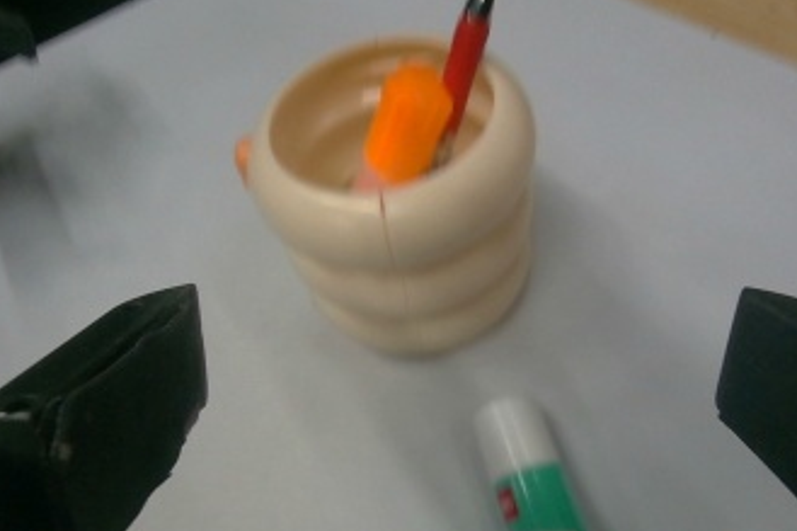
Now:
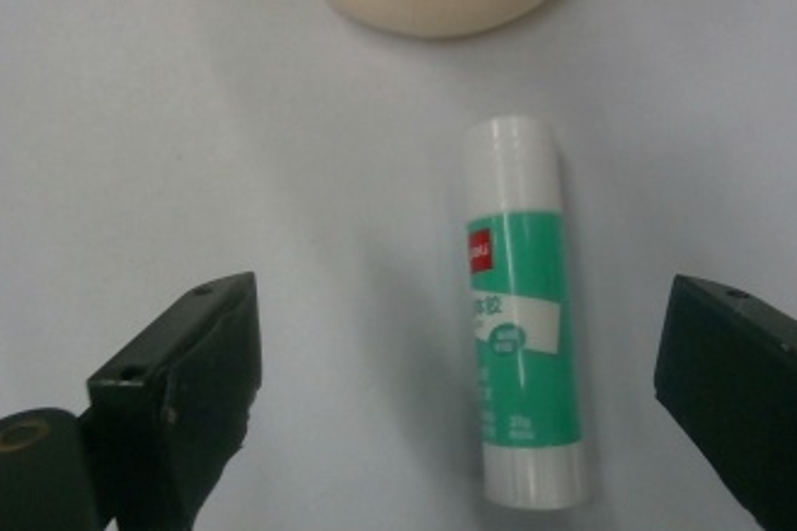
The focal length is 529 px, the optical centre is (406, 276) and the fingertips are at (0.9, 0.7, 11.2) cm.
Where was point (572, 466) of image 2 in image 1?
out of view
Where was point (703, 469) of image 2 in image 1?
out of view
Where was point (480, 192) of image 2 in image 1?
[495, 457]
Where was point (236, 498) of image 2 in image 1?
out of view
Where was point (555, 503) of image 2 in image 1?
out of view
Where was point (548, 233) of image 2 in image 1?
[553, 478]
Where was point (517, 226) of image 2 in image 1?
[529, 478]
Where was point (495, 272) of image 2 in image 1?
[522, 517]
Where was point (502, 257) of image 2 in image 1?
[524, 504]
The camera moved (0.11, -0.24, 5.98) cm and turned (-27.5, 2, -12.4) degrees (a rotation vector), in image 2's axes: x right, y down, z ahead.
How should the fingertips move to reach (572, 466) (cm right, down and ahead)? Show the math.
In image 1: out of view, so can't triangulate
Depth ≈ 12.4 cm
Right of the camera = (x − centre x) × depth ÷ focal length = (572 − 406) × 12.4 ÷ 529 = 3.9 cm
Down from the camera = (y − centre y) × depth ÷ focal length = (466 − 276) × 12.4 ÷ 529 = 4.5 cm
From the fingertips = (right, down, depth) − fingertips = (3.9, 4.5, 12.4) − (0.9, 0.7, 11.2) = (3.0, 3.8, 1.2) cm
Between the fingers? no
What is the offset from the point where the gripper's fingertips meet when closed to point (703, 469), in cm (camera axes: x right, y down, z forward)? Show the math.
In image 1: out of view, so can't triangulate
Depth ≈ 14.3 cm
Right of the camera = (x − centre x) × depth ÷ focal length = (703 − 406) × 14.3 ÷ 529 = 8.0 cm
Down from the camera = (y − centre y) × depth ÷ focal length = (469 − 276) × 14.3 ÷ 529 = 5.2 cm
From the fingertips = (right, down, depth) − fingertips = (8.0, 5.2, 14.3) − (0.9, 0.7, 11.2) = (7.1, 4.5, 3.1) cm
Between the fingers? no
